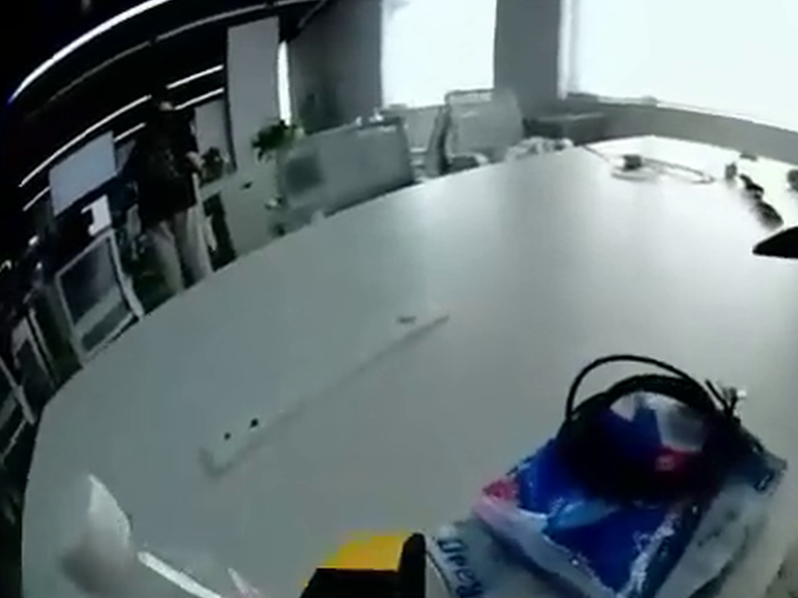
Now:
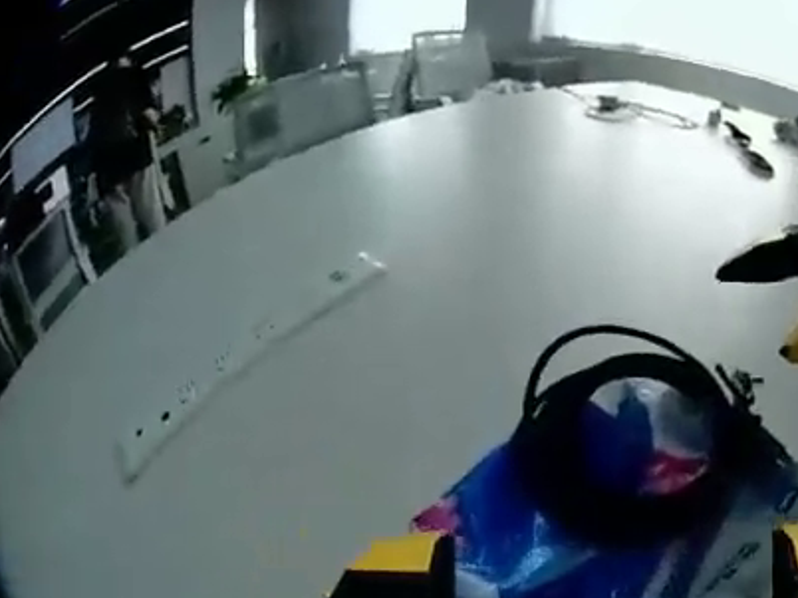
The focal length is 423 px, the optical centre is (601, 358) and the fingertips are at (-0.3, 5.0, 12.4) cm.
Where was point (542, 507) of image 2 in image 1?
[579, 478]
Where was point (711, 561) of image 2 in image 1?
[706, 521]
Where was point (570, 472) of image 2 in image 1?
[600, 453]
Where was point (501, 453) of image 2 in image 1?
[550, 444]
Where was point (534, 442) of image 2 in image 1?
[574, 433]
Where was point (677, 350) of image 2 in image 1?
[681, 373]
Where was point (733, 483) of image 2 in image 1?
[721, 467]
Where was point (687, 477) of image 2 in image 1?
[687, 461]
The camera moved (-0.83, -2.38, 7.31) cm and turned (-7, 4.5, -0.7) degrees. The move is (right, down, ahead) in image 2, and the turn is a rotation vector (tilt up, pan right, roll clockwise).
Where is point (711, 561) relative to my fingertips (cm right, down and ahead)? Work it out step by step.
Same point in image 1: (706, 521)
Lens distortion: noticeable, but triangulation still works here
With the camera's turn undone = (706, 521) rotated by (7, -4.5, 0.7) degrees = (666, 463)
Disparity in y = 463 - 561 = -98 px
Pixels from centre = 463 - 358 = 105 px
Depth = (focal length · move down - pixels from centre · move ahead) / disparity = (423 · (-2.38) - 105 · 7.31) / (-98) = (-1006.74 - 767.55) / (-98) = -1774.29 / (-98) = 18.1 cm
Right of the camera ≈ 5.3 cm
Down from the camera ≈ 9.7 cm
From the fingertips = (right, down, depth) - fingertips = (5.3, 9.7, 18.1) - (-0.3, 5.0, 12.4) = (5.6, 4.7, 5.7) cm
Between the fingers? no
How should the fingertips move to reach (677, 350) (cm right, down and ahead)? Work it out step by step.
Same point in image 1: (681, 373)
Lens distortion: small
With the camera's turn undone = (681, 373) rotated by (7, -4.5, 0.7) degrees = (647, 322)
Disparity in x = 647 - 677 = -30 px
Pixels from centre = 647 - 601 = 46 px
Depth = (focal length · move right - pixels from centre · move ahead) / disparity = (423 · (-0.83) - 46 · 7.31) / (-30) = (-351.09 - 336.26) / (-30) = -687.35 / (-30) = 22.9 cm
Right of the camera = (x - centre x) · depth / focal length = (677 - 601) · 22.9 / 423 = 4.1 cm
Down from the camera = (y - centre y) · depth / focal length = (350 - 358) · 22.9 / 423 = -0.4 cm
From the fingertips = (right, down, depth) - fingertips = (4.1, -0.4, 22.9) - (-0.3, 5.0, 12.4) = (4.4, -5.4, 10.5) cm
Between the fingers? no
